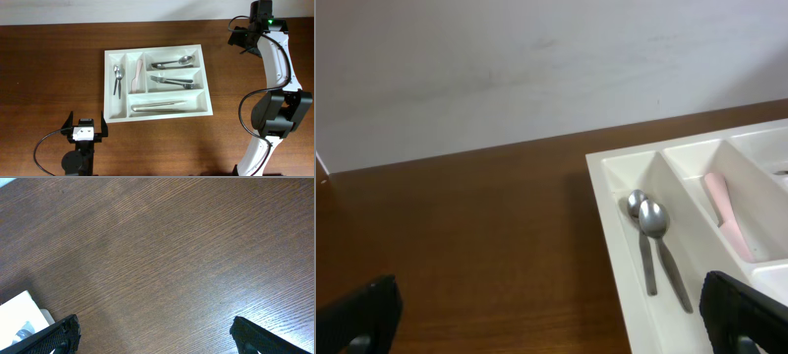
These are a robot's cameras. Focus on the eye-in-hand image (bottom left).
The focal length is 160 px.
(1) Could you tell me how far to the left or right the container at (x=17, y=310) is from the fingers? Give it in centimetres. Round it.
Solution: Should be 18 centimetres left.
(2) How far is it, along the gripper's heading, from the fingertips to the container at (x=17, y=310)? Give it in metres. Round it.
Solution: 0.09 metres ahead.
